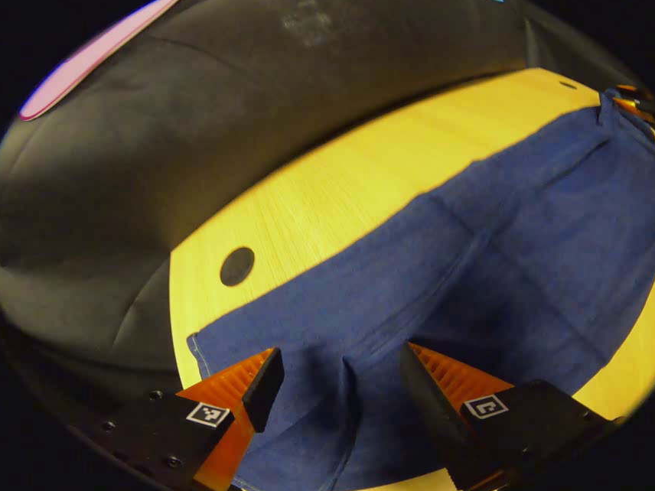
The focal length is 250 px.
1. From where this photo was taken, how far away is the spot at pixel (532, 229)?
Looks like 6.7 in.
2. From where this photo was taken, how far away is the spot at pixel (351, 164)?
Looks like 12.9 in.
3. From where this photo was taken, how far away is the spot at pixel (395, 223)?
Looks like 9.5 in.
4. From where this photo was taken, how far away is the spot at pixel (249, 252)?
Looks like 12.3 in.
